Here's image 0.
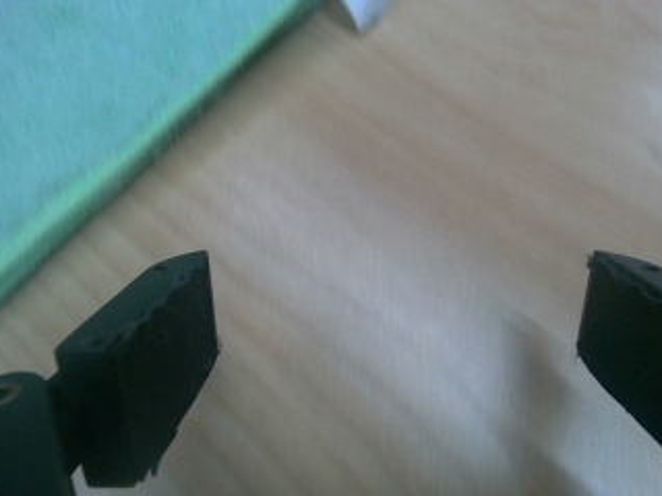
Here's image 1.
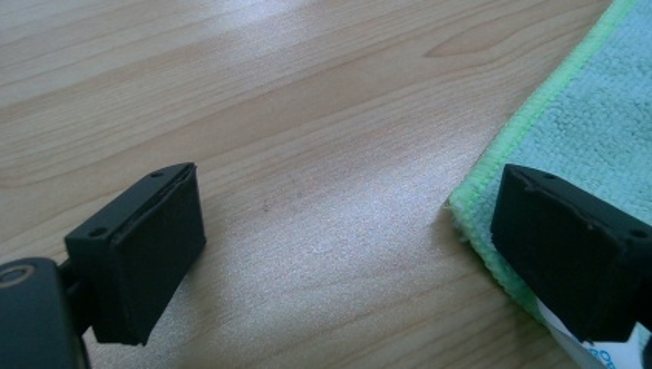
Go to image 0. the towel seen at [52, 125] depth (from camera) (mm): 163
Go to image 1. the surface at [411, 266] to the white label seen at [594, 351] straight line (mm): 44
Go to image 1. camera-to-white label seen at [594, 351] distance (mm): 77
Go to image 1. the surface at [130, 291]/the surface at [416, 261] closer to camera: surface at [130, 291]
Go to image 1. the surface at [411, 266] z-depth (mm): 95
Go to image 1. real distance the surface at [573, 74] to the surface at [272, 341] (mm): 138
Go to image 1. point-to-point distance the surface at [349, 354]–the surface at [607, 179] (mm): 91
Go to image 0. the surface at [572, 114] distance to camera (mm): 145
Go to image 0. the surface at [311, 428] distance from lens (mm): 111
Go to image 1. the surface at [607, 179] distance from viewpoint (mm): 99
